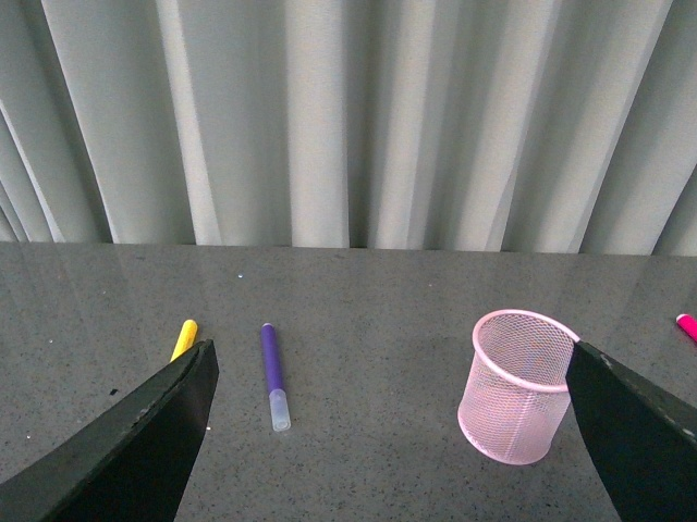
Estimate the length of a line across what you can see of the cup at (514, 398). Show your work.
True size ≈ 12.7 cm
Endpoints: (503, 462), (531, 312)
Size in pixels = √((531 − 503)² + (462 − 312)²) = 153 px
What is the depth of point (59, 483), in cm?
5.9
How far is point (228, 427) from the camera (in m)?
0.38
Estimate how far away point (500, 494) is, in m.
0.34
